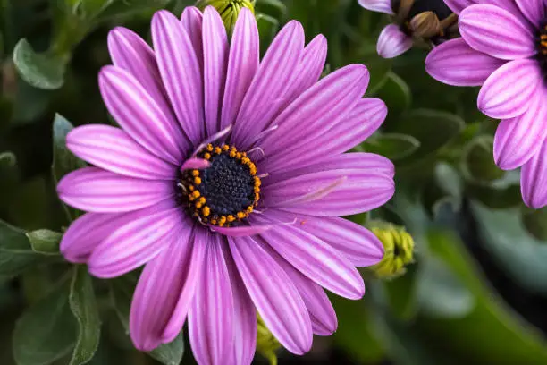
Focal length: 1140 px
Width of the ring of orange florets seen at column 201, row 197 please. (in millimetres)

14

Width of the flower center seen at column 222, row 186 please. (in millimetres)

15

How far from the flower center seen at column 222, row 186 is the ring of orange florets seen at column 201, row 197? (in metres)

0.008

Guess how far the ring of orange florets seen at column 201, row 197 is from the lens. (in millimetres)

206

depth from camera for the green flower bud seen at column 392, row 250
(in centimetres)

20.8

